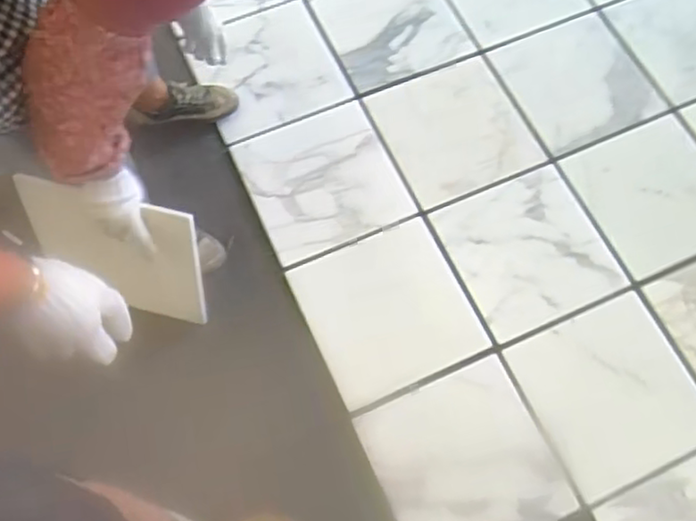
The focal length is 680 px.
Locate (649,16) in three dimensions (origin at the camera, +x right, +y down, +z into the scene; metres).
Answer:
(0.652, -0.529, 1.472)

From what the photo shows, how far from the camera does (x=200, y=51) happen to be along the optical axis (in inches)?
47.05

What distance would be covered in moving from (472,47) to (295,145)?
0.444 metres

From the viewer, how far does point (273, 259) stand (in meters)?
1.324

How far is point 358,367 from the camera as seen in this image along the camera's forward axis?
1253 millimetres

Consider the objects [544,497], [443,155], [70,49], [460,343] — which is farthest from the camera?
[443,155]

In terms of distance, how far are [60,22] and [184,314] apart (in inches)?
24.91

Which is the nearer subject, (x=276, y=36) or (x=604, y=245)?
(x=604, y=245)

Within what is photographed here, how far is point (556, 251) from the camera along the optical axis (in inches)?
51.19

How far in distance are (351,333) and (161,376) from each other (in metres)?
0.349

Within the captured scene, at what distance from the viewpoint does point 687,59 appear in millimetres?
1429

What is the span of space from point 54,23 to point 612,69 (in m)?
1.134

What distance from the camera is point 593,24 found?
4.799 feet

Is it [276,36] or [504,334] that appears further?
[276,36]

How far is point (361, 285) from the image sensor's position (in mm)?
1288

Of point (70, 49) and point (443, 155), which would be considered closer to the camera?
point (70, 49)

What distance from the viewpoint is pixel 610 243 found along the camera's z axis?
1.319m

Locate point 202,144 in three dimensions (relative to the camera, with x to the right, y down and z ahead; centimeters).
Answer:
(-29.5, -23.3, 137.2)

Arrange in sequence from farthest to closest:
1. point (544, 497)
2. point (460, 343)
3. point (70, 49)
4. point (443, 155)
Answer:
point (443, 155) > point (460, 343) > point (544, 497) > point (70, 49)

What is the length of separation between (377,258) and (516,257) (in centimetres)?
26.8

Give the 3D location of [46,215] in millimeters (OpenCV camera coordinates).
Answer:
(-478, -72, 1078)

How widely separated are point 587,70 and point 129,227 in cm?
99.2

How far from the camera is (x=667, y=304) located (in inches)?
50.30
